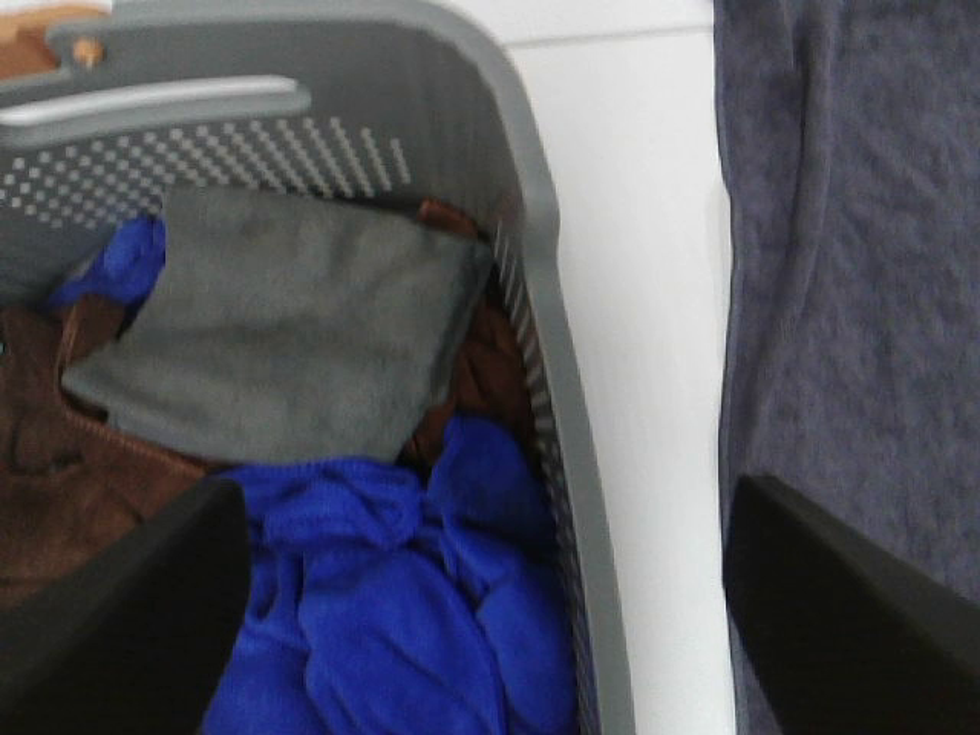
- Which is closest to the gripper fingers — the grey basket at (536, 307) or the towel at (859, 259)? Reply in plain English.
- When the grey basket at (536, 307) and the towel at (859, 259) are compared by distance to the fingertips, the closer is the grey basket.
